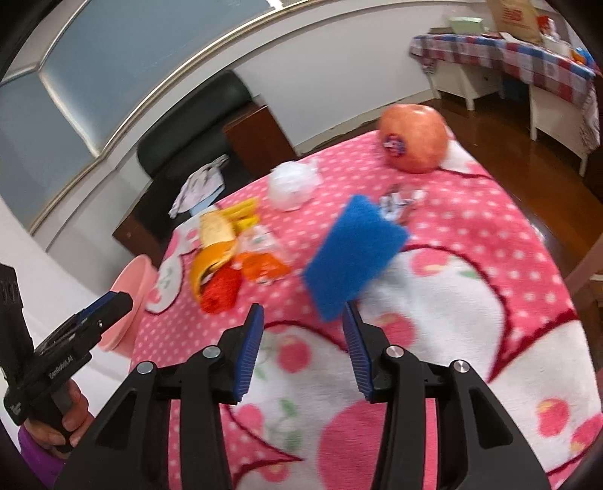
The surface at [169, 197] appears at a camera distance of 111 centimeters.
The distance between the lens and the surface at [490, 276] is 13 centimeters.
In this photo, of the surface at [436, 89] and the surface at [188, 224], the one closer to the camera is the surface at [188, 224].
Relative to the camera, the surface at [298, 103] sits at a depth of 130 centimeters.
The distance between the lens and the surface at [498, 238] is 13 centimeters.
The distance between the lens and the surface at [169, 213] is 97 centimeters.
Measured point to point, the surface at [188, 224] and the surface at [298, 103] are 127 centimeters apart.
